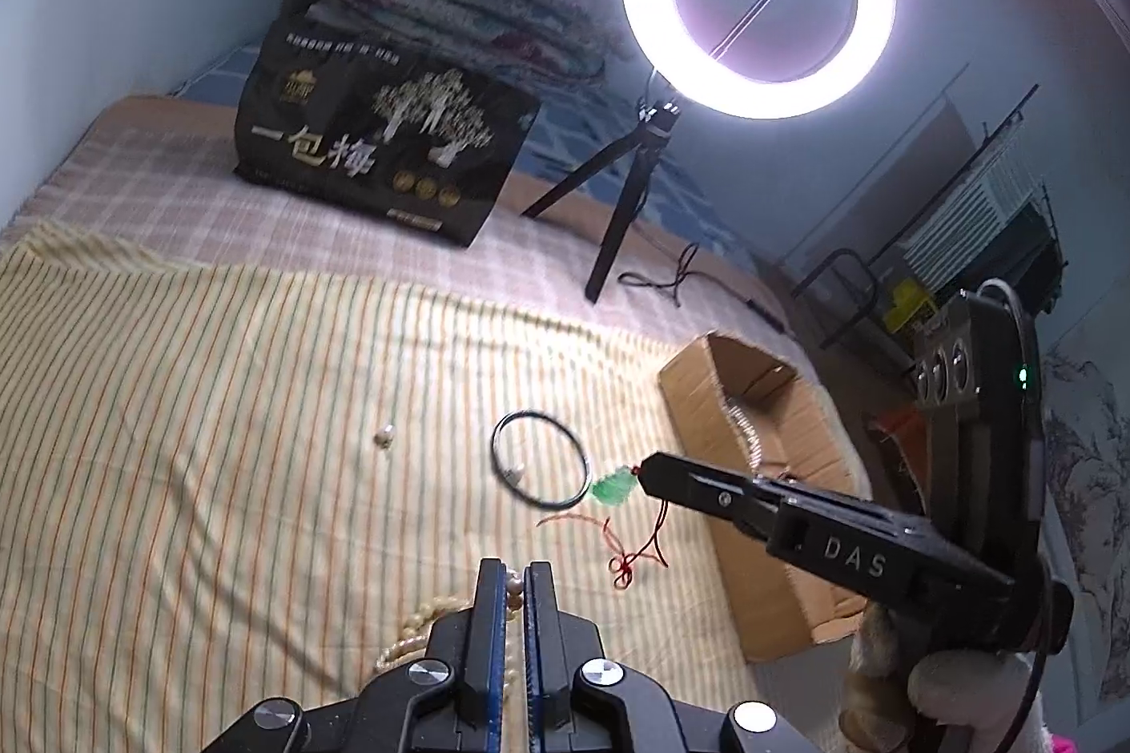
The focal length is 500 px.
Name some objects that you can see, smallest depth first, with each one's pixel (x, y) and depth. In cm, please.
- black gift box: [355, 122]; 31.6 cm
- cardboard box: [732, 404]; 45.4 cm

